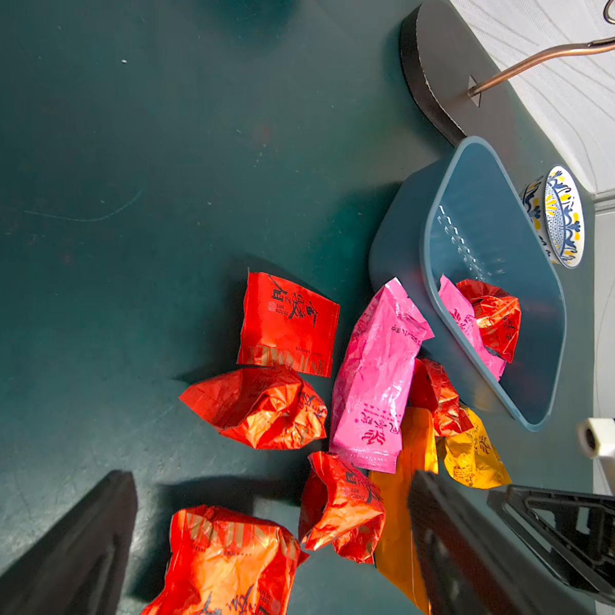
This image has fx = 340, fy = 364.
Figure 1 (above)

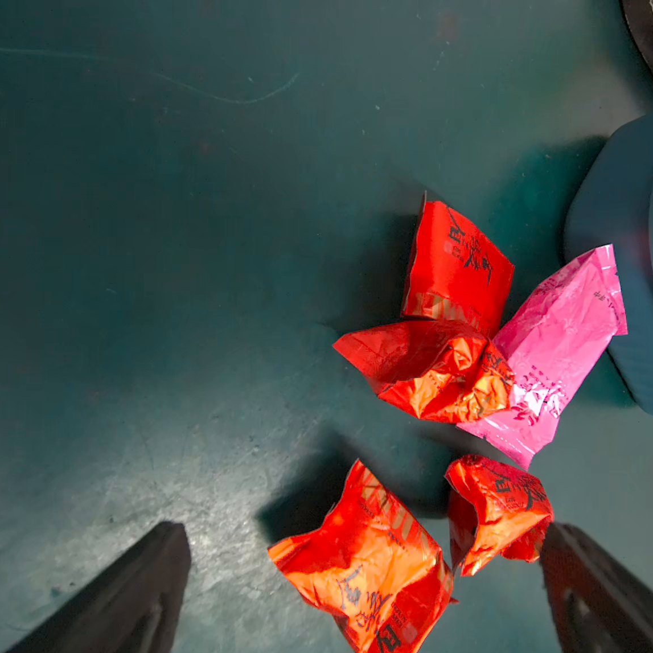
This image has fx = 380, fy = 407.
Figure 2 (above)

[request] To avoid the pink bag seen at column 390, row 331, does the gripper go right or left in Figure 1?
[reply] left
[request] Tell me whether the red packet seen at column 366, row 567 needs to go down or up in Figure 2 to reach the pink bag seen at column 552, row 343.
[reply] up
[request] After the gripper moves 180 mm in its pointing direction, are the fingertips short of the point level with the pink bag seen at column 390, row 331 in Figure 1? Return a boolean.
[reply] false
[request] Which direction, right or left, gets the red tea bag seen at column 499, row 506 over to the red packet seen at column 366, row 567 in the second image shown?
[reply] left
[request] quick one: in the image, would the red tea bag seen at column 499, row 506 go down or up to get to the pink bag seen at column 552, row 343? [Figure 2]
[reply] up
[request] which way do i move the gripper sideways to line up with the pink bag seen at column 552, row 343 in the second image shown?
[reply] right
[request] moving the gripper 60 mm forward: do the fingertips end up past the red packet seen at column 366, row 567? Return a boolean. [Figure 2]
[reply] true
